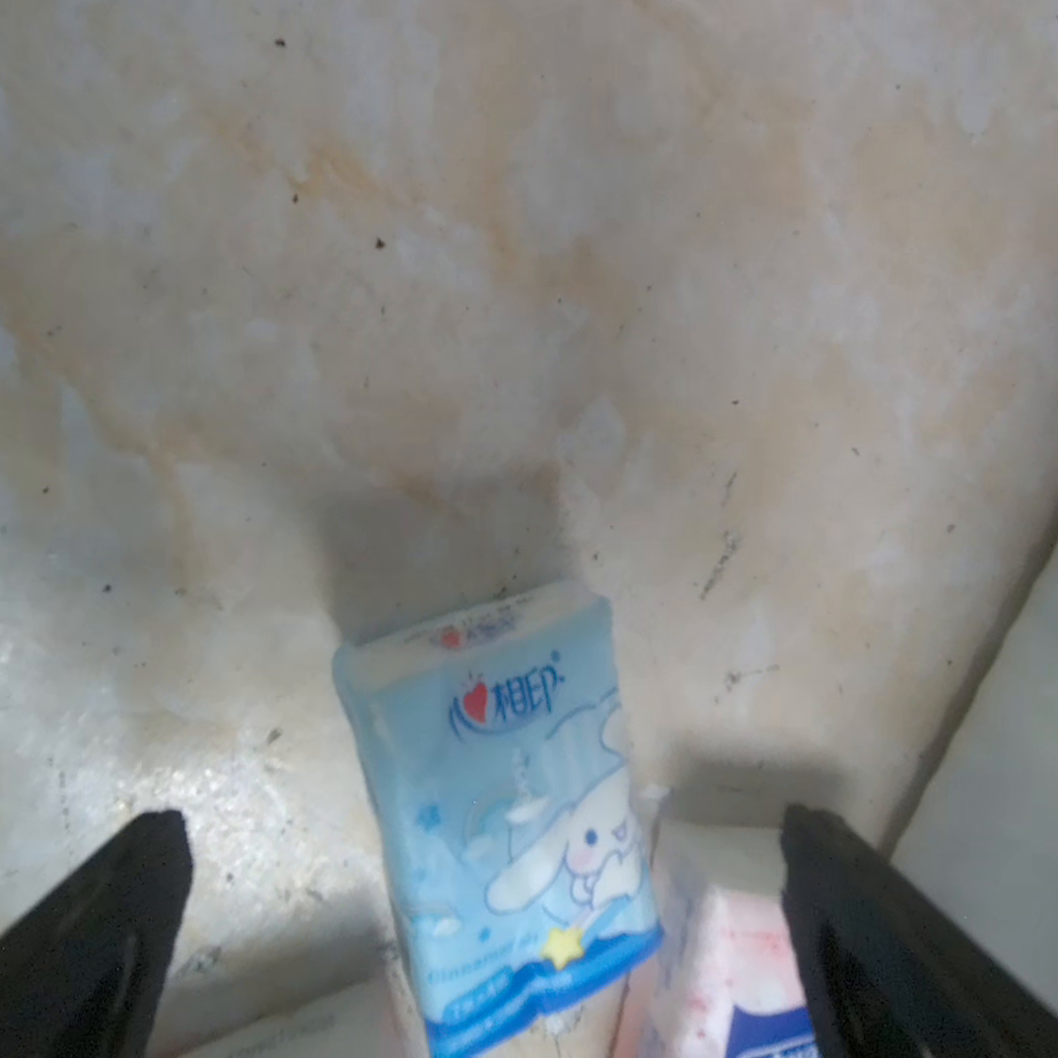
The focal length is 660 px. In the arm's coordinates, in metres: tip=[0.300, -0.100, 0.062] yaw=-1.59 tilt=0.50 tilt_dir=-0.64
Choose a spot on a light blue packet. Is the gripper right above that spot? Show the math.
Light blue packet: pixel (494, 747)
Going straight down, the gripper lands at: (472, 787)
Error right in the image ~ 0.004 m
Error up in the image ~ 0.005 m
Image right, in the arm's axes = (cos(yaw), sin(yaw)) = (cos(-1.59), sin(-1.59)) = (-0.019, -1.000)
Image up, in the arm's axes = (-sin(yaw), cos(yaw)) = (1.000, -0.019)
Move = error right * image right + error up * image up = 0.004 * (-0.019, -1.000) + 0.005 * (1.000, -0.019) = (0.005, -0.004) m
New position = tip + move = (0.300, -0.100) + (0.005, -0.004) = (0.305, -0.104) m
Length of the move = sqrt(0.005**2 + (-0.004)**2) = 0.006 m
Lined up (within 0.02 m)? 0.006 < 0.02, so yes
